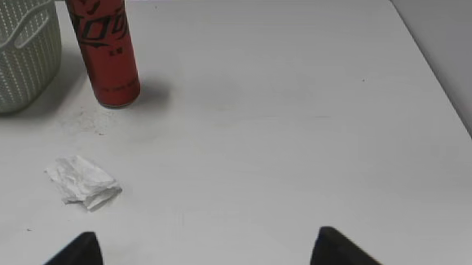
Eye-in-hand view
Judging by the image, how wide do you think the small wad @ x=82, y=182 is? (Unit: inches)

1.7 in

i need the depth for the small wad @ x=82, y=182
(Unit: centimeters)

37.9 cm

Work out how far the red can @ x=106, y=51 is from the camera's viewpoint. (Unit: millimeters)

402 mm

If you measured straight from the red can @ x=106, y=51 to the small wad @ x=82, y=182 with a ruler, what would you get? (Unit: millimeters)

133 mm

